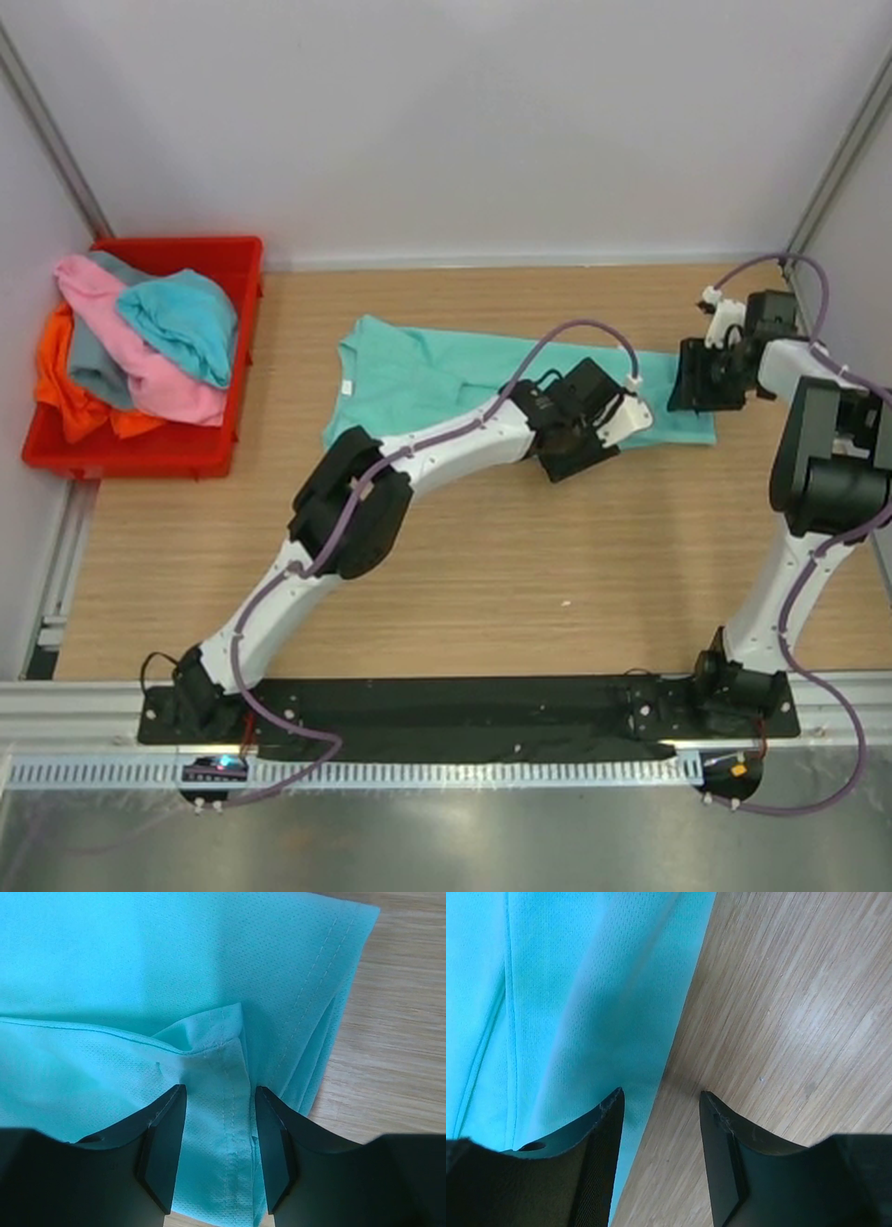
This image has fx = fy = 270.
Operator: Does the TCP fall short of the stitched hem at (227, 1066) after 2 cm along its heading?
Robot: no
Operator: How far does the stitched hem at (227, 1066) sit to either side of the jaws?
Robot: right: 0.5 cm
